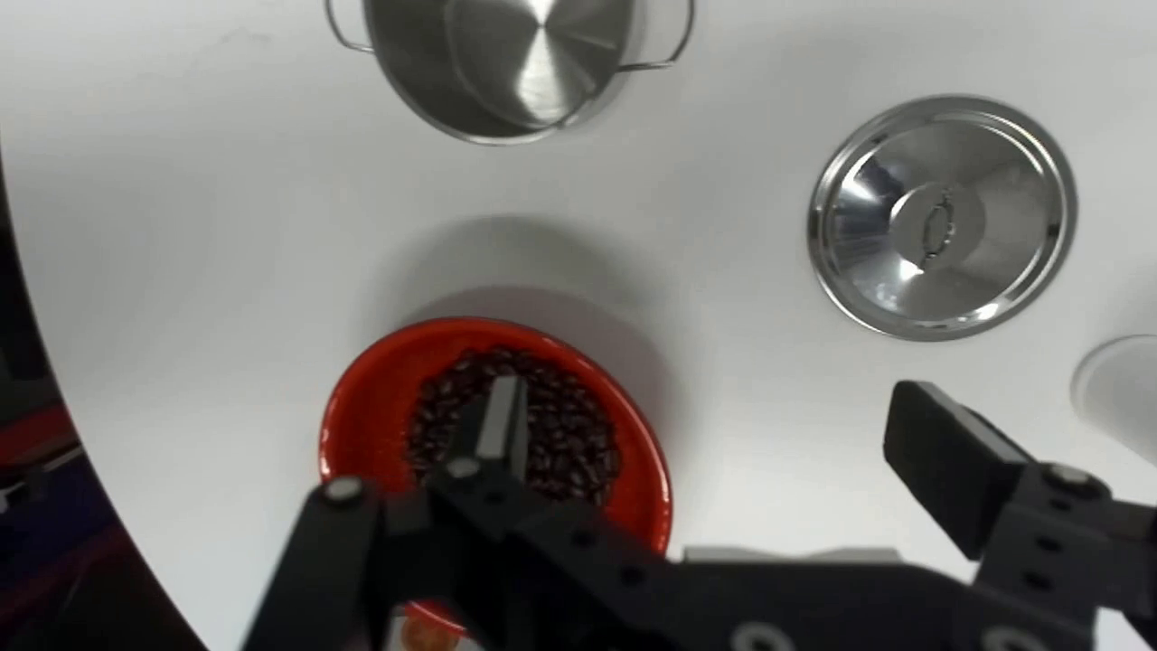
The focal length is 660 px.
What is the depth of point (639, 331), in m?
0.322
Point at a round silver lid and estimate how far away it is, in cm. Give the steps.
Pixel: (942, 220)
Endpoints: (942, 97), (942, 339)
Size in the image = 339 - 97 = 242 px
Physical size: about 10.3 cm
Distance = focal length * physical size / size in the image = 660 * 10.3 / 242 = 28.1 cm
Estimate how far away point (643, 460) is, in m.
0.306
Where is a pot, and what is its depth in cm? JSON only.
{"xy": [500, 66], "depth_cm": 29.3}
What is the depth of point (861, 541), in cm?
33.5
